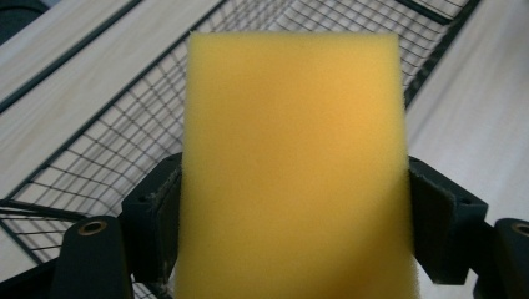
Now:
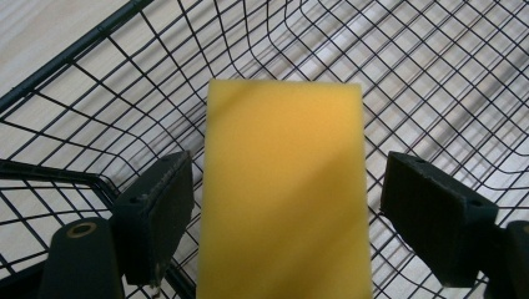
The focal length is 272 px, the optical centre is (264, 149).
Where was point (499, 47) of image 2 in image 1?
hidden
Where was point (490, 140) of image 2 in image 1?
hidden
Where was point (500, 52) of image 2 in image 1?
hidden
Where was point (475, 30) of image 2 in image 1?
hidden
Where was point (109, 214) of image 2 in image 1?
hidden
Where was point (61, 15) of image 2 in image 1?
[56, 115]
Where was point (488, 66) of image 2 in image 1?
hidden
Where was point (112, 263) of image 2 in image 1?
on the gripper
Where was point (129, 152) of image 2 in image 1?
[105, 195]
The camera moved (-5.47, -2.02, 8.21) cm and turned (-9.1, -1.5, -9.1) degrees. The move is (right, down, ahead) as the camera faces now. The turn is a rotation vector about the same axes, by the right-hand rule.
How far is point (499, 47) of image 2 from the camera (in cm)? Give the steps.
Same point in image 1: hidden, so can't triangulate
Depth by eye ≈ 15.9 cm
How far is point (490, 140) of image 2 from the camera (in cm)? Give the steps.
Same point in image 1: hidden, so can't triangulate
Depth by eye ≈ 15.0 cm
